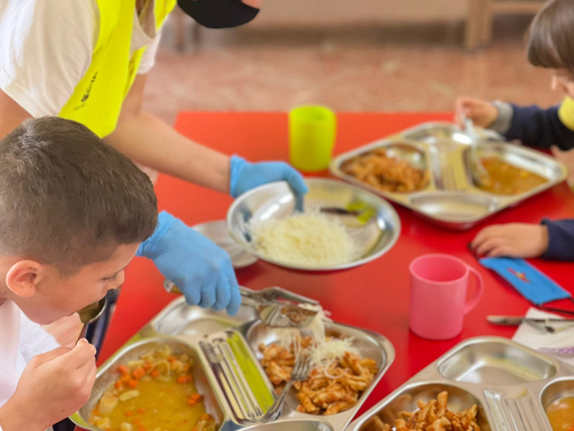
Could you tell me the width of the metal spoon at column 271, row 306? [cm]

4.7 cm

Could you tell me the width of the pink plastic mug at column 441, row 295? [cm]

8.2 cm

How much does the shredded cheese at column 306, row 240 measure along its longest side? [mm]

141 mm

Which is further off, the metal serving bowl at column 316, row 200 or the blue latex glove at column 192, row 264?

the metal serving bowl

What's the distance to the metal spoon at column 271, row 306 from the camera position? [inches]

47.7 in

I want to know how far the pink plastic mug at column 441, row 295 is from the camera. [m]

1.166 m

